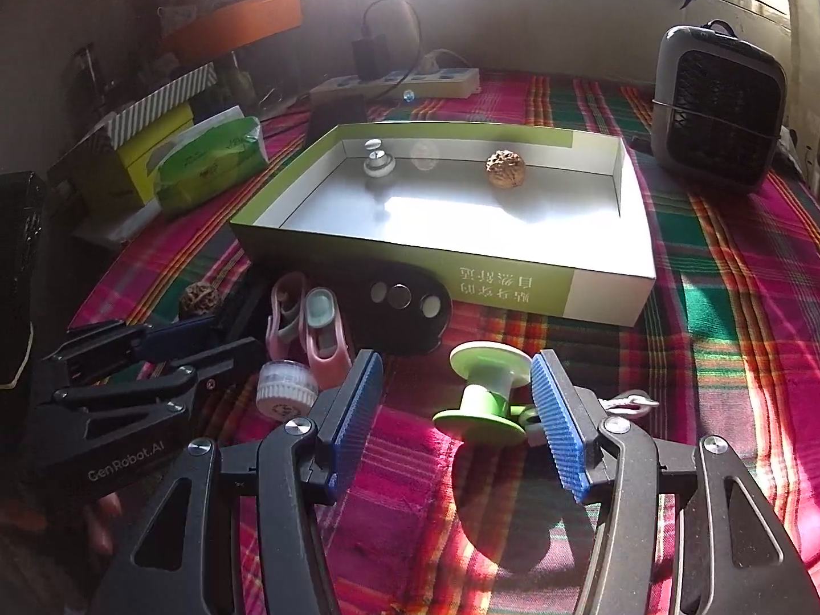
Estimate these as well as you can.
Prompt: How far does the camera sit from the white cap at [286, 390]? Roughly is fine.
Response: 12 cm

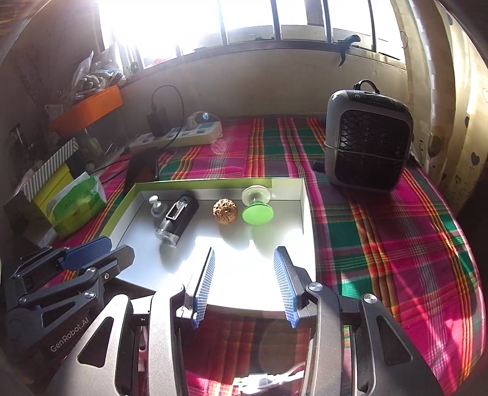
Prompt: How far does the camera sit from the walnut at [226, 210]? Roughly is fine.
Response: 20 cm

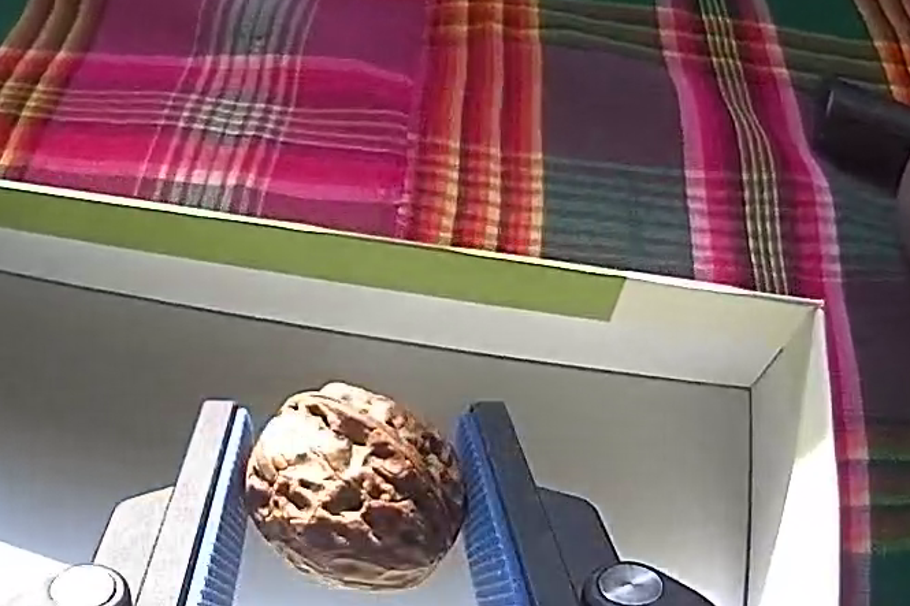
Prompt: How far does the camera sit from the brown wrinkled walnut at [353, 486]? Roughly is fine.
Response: 10 cm

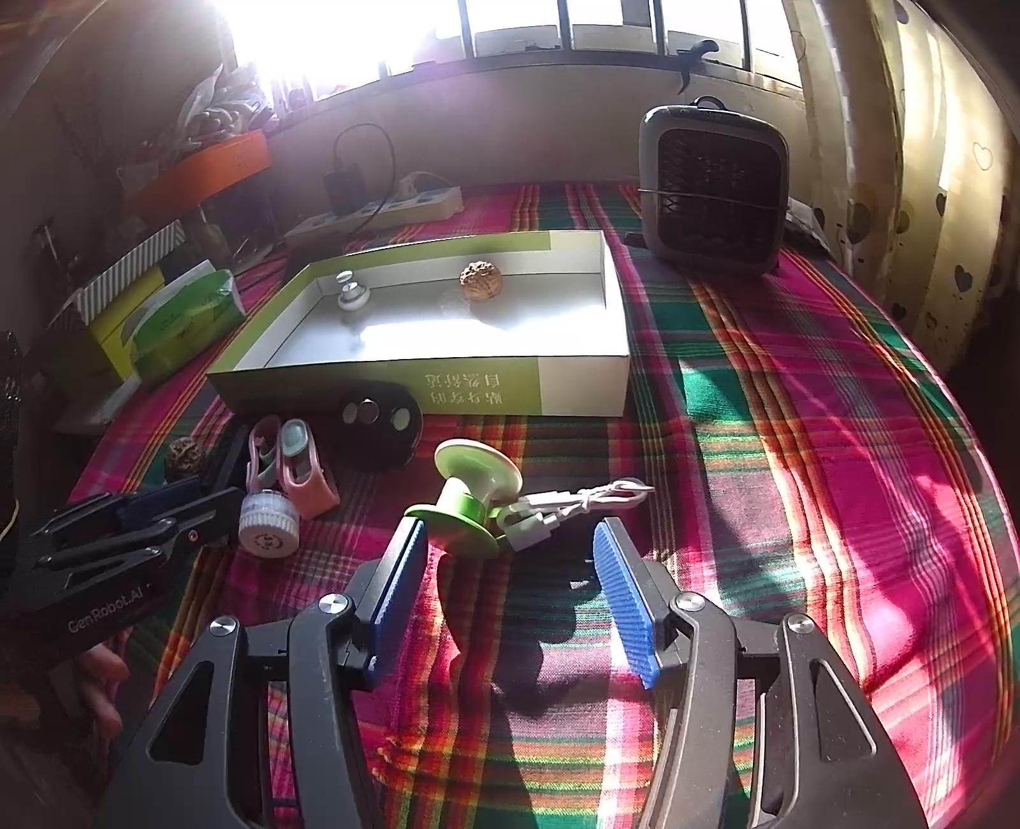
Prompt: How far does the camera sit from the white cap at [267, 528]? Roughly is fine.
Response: 13 cm

